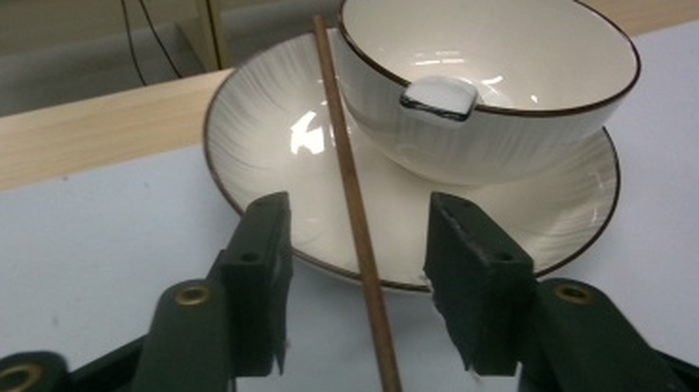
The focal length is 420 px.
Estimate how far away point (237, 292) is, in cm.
7.4
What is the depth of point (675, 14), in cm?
39.4
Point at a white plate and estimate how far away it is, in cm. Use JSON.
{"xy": [267, 132], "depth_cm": 20.9}
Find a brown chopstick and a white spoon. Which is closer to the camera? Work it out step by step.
Brown chopstick: pixel (349, 172), depth ≈ 15.6 cm
White spoon: pixel (439, 99), depth ≈ 10.3 cm
Depths: 10.3 < 15.6
Answer: white spoon
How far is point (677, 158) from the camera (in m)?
0.22
